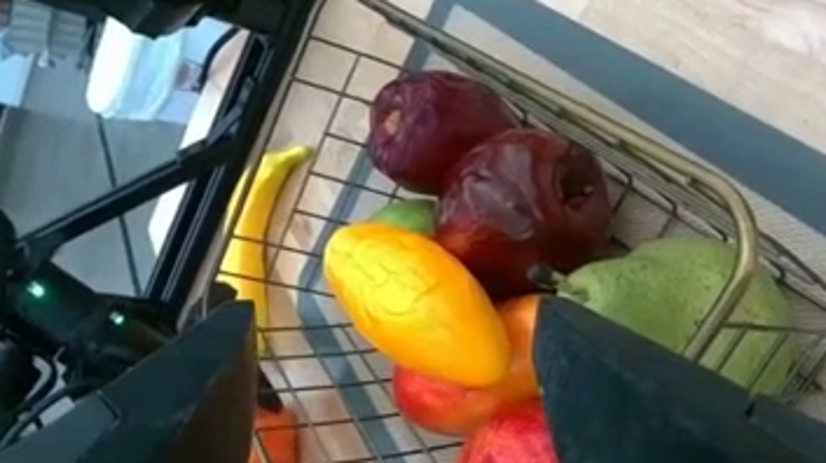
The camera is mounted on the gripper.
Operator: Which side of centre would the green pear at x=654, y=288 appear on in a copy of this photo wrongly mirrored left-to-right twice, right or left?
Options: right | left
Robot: right
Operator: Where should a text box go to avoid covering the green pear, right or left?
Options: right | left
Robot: left
